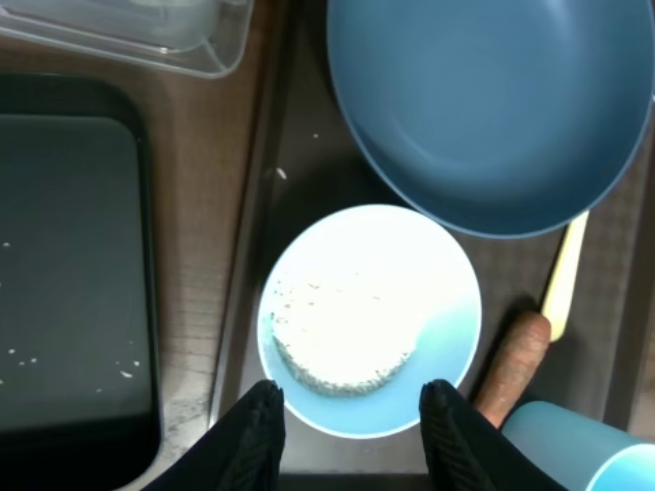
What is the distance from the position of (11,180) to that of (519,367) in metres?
0.298

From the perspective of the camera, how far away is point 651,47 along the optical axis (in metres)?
0.247

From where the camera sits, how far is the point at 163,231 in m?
0.241

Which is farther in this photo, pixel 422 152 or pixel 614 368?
pixel 614 368

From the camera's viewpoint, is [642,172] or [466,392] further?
[642,172]

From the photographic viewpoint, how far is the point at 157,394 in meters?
0.241

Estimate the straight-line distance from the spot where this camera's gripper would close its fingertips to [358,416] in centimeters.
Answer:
15.6

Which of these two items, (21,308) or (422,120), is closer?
(21,308)

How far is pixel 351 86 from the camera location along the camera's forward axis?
24.5 cm

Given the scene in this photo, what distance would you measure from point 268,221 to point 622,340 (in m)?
0.275

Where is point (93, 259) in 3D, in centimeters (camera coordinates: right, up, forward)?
(-12.0, -0.7, 23.2)

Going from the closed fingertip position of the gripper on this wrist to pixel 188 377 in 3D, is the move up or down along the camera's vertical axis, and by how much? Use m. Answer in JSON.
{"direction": "down", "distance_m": 0.039}

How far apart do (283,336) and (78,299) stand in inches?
4.18

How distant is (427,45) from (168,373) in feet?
0.798

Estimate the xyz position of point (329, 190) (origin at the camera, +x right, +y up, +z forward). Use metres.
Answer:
(0.002, 0.032, 0.259)

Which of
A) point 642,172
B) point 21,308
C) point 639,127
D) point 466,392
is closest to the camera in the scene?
point 21,308

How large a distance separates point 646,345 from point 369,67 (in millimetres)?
279

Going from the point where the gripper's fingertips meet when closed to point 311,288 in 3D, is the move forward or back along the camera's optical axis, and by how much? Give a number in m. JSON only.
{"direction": "forward", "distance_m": 0.152}

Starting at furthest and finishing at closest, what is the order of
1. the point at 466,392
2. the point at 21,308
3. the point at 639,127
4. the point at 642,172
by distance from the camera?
1. the point at 642,172
2. the point at 466,392
3. the point at 639,127
4. the point at 21,308

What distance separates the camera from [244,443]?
2.65 inches

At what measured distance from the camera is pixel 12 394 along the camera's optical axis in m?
0.227

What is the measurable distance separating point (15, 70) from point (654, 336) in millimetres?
449

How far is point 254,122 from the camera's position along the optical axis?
248 mm

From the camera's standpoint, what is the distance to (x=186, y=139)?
240 mm

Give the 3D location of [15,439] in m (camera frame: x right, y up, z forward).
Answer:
(-0.157, -0.098, 0.229)

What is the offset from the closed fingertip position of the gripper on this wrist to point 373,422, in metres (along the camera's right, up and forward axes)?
(0.021, -0.060, 0.140)

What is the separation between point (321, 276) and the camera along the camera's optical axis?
9.80 inches
